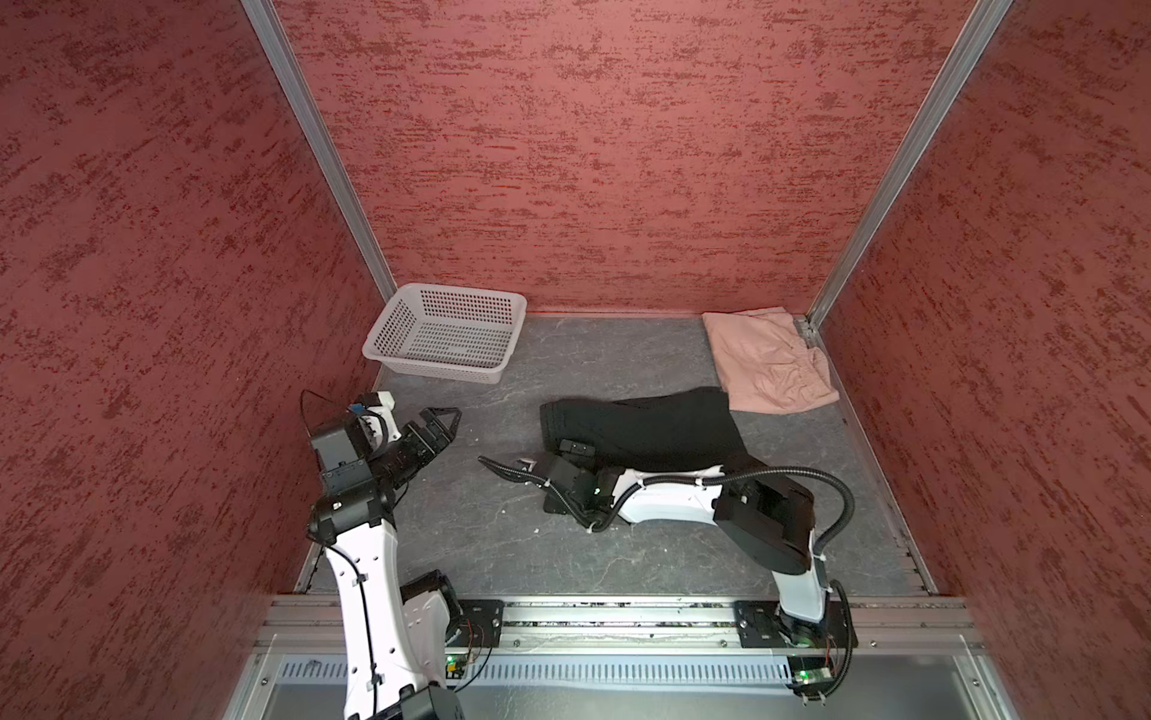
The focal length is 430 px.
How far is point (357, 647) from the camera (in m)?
0.42
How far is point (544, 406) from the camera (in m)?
0.95
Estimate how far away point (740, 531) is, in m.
0.49
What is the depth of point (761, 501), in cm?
53.4
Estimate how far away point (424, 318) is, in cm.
120.8
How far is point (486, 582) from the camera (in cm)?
80.0
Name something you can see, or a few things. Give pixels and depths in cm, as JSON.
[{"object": "white plastic basket", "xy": [463, 333], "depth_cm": 118.8}, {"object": "pink shorts", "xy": [764, 365], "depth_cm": 110.2}]
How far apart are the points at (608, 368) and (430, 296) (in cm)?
51.8
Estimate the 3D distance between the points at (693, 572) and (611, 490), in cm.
31.6
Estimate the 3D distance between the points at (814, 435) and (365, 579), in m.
0.94
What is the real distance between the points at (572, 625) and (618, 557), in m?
0.14
